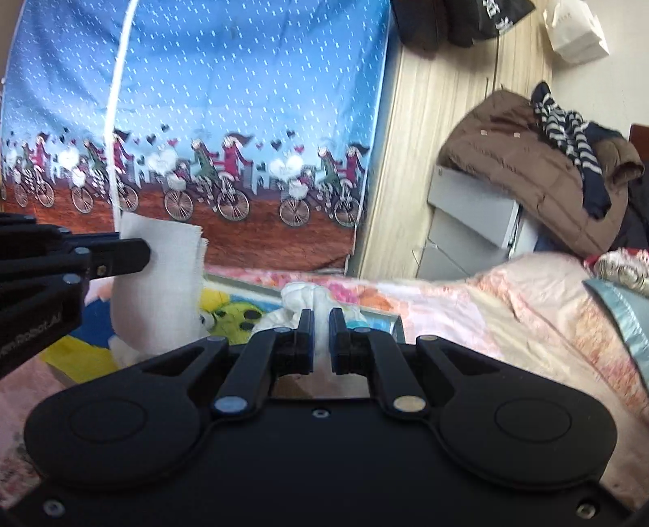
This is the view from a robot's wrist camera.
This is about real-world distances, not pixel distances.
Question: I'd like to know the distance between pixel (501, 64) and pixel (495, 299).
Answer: My estimate is 103.6 cm.

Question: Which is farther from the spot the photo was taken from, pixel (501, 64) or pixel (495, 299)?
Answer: Pixel (501, 64) is farther.

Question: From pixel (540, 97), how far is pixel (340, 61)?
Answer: About 74.7 cm.

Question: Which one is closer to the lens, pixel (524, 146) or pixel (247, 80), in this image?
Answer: Looks like pixel (524, 146).

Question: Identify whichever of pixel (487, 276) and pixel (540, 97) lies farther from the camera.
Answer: My answer is pixel (540, 97).

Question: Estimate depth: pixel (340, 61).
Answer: 80.0 cm from the camera.

